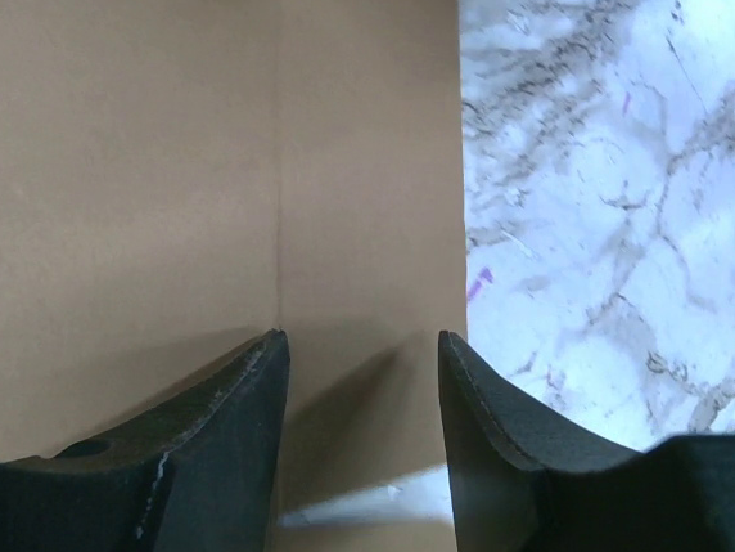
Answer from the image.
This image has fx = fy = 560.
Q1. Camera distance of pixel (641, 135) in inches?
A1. 9.5 in

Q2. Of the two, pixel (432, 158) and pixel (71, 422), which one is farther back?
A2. Pixel (432, 158)

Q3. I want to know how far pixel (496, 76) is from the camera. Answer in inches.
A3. 8.0 in

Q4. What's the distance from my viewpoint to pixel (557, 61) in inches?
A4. 8.6 in

